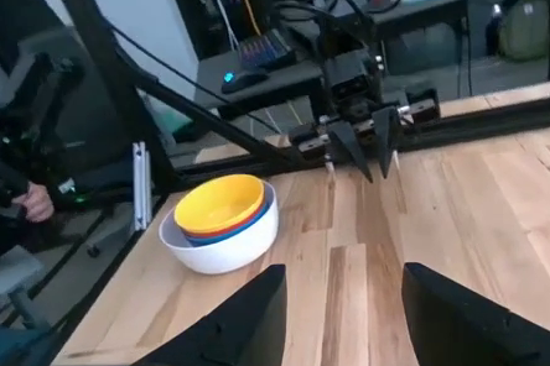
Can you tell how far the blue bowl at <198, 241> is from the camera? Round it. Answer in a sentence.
The depth is 49 centimeters.
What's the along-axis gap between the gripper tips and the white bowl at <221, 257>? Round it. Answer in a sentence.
The white bowl at <221, 257> is 34 centimeters ahead.
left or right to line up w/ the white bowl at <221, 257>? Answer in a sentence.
It's left for the white bowl at <221, 257>.
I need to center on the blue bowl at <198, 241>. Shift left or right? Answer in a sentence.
I'm going with left.
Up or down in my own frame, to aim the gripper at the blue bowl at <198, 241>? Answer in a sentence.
For pointing at the blue bowl at <198, 241>, the required vertical shift in the gripper frame is down.
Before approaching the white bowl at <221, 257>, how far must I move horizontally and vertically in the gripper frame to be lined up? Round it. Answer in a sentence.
Go 13 centimeters to the left and 17 centimeters down.
